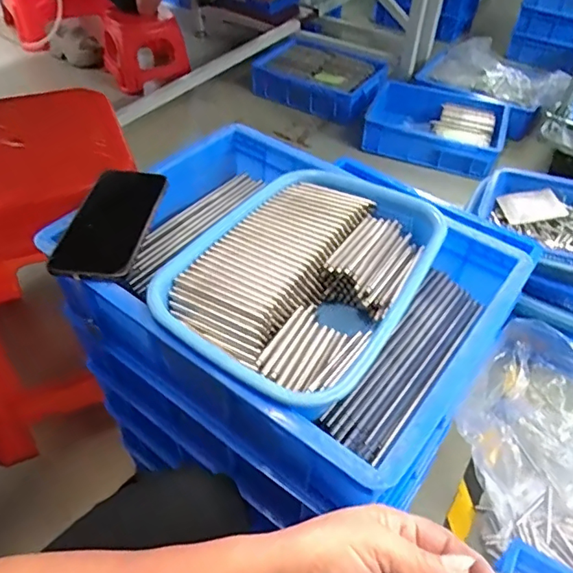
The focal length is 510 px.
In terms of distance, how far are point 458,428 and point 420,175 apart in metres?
0.924

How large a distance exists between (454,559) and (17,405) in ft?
2.169

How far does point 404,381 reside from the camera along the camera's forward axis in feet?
1.566

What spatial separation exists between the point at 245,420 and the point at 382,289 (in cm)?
18.4

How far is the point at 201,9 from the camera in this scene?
2127 mm

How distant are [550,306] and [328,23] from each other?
1648 mm

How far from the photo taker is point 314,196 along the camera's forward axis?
574 mm

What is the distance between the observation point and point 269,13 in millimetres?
2091

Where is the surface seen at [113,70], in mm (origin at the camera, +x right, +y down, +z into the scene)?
(-651, -813, 1922)

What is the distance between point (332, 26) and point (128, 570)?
218.8cm

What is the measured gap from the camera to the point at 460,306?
1.784 feet

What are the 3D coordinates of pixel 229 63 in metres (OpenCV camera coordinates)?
(-0.191, -0.751, 1.715)

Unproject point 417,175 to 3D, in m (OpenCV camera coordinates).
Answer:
(0.400, -0.341, 1.562)

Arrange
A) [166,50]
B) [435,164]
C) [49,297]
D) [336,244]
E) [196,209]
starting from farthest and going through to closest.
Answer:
1. [166,50]
2. [435,164]
3. [49,297]
4. [196,209]
5. [336,244]

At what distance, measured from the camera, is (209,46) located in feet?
7.683

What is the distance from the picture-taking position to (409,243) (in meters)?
0.540

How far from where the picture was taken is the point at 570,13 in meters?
1.921

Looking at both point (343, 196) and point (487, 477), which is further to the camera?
point (487, 477)

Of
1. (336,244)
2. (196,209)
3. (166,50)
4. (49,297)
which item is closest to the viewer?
(336,244)

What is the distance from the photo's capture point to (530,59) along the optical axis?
2.084 metres

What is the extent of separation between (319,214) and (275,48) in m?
1.514

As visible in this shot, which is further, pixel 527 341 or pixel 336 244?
pixel 527 341

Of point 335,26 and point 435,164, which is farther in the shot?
point 335,26
